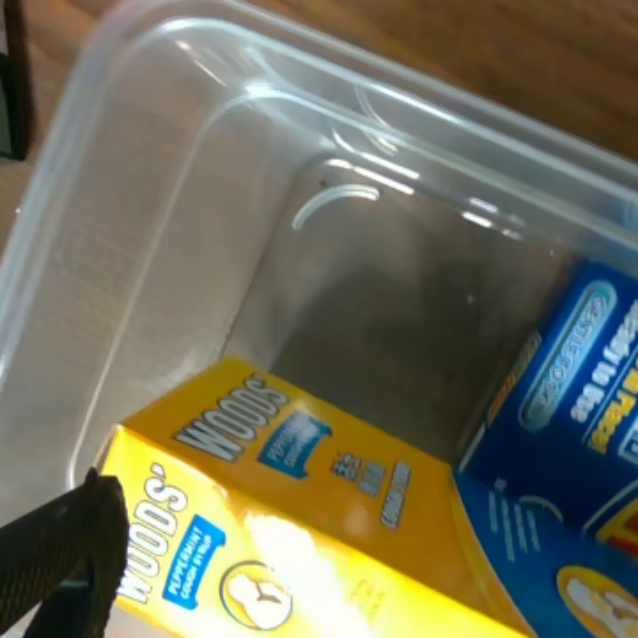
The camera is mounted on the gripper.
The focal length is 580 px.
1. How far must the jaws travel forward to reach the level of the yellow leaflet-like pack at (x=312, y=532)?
0.015 meters
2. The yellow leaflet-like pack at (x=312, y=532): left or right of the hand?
left
